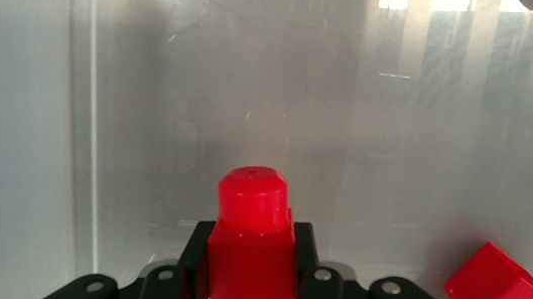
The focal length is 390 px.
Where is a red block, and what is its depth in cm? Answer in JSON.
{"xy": [251, 256], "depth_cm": 13.7}
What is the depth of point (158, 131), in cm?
20.2
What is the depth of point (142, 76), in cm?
19.6
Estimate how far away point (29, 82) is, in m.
0.199
